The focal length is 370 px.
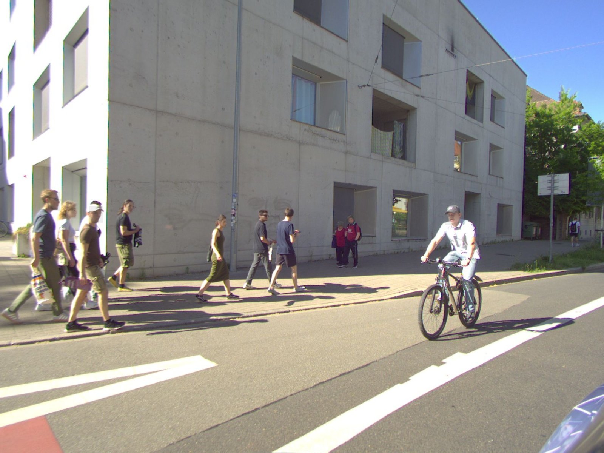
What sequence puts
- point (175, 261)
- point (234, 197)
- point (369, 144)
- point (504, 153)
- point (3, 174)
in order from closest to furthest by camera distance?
1. point (175, 261)
2. point (234, 197)
3. point (369, 144)
4. point (3, 174)
5. point (504, 153)

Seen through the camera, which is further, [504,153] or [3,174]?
[504,153]

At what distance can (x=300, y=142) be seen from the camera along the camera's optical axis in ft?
39.7

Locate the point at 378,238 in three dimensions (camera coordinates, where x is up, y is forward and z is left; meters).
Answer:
(-0.47, 15.38, -3.11)

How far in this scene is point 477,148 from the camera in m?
22.6

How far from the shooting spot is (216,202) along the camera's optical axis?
9.92 metres

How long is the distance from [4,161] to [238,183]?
59.9ft

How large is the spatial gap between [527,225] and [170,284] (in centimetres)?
2990

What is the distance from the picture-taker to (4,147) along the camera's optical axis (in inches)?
807

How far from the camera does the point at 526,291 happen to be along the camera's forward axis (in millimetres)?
9178

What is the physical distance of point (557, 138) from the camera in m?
32.4

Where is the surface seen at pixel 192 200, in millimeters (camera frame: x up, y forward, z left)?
(646, 9416, 2798)

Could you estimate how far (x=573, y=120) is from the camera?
32722 millimetres

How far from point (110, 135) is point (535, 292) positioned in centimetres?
1027

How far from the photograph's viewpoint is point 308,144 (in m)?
12.3

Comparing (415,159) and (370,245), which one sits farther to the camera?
(415,159)

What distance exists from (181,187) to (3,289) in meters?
4.09

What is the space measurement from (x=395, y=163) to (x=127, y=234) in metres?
11.9

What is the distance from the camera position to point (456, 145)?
66.8ft

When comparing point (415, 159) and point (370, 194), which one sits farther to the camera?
point (415, 159)

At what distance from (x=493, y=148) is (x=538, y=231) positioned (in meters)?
9.27

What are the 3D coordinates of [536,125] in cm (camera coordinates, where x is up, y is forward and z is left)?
(830, 3277, -1994)

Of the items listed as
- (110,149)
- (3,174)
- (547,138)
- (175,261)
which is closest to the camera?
(110,149)
